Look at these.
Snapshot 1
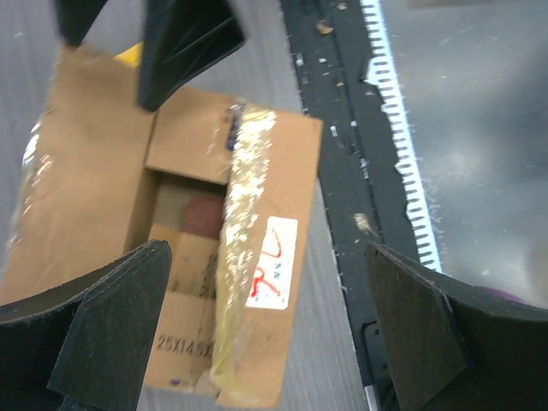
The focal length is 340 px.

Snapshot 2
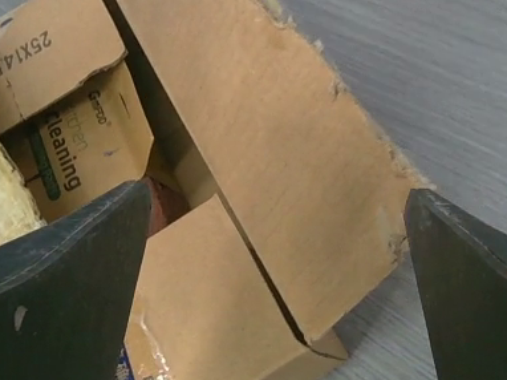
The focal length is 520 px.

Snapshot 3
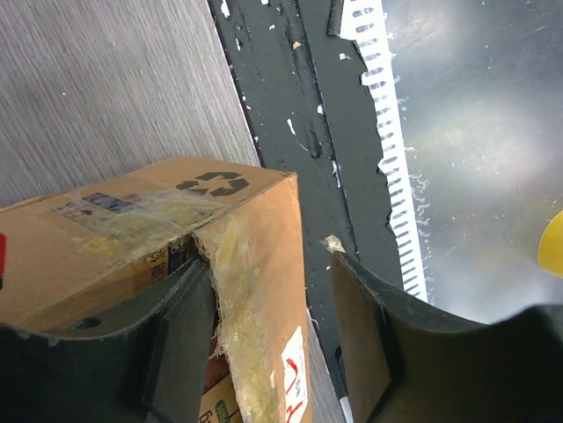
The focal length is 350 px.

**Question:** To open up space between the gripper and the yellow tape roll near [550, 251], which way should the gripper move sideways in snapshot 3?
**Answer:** left

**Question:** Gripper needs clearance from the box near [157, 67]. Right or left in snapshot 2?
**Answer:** right

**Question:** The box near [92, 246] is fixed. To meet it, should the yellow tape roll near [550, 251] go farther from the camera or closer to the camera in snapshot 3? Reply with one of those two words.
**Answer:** closer

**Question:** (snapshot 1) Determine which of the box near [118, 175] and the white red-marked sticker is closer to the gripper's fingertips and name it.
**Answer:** white red-marked sticker

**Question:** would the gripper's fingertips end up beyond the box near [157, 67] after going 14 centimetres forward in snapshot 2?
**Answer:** Yes

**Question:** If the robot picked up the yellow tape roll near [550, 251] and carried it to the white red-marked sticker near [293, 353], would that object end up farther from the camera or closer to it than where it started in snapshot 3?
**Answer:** closer

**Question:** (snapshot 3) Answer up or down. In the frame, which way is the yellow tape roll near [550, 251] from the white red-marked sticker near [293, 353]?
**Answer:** up

